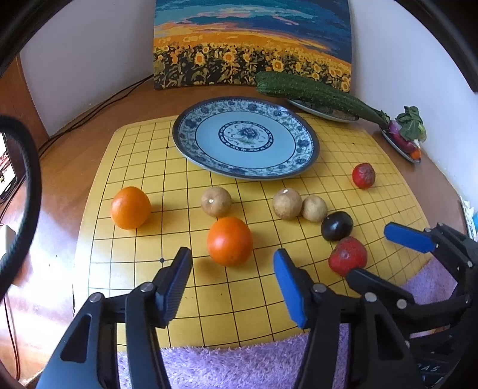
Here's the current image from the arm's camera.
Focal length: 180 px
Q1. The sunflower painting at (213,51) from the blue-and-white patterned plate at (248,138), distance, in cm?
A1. 26.1

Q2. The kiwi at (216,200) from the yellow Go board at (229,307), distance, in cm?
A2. 7.8

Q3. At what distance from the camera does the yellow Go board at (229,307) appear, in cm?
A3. 11.2

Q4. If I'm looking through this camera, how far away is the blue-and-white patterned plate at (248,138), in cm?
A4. 20.7

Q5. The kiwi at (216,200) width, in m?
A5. 0.023

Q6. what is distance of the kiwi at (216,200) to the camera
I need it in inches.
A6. 5.3

